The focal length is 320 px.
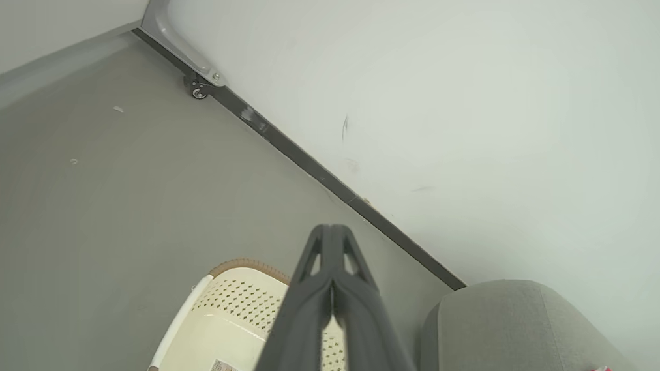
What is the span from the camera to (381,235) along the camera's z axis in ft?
3.205

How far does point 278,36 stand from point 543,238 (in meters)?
0.881

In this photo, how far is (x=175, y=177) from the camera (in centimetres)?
64.7

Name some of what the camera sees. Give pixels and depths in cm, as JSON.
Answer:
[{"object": "seat", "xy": [508, 353], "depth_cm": 57.4}, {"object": "basket", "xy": [207, 347], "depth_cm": 50.7}]

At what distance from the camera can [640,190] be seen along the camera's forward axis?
2.401 feet

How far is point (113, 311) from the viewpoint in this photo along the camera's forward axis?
462mm

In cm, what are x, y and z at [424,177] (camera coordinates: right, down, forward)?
(25.0, -2.3, 85.6)

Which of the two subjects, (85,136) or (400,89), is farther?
(400,89)

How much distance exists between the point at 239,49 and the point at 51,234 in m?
0.527

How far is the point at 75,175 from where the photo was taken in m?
0.532

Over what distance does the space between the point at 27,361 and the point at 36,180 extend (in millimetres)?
264

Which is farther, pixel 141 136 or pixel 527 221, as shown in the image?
pixel 527 221

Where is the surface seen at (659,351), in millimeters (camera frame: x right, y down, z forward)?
(1164, 586, 1049)

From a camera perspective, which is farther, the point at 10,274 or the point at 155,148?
the point at 155,148

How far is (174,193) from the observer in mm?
626

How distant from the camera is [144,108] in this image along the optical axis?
2.266ft

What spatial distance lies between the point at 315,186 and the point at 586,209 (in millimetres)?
708

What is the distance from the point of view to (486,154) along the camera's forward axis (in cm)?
77.5
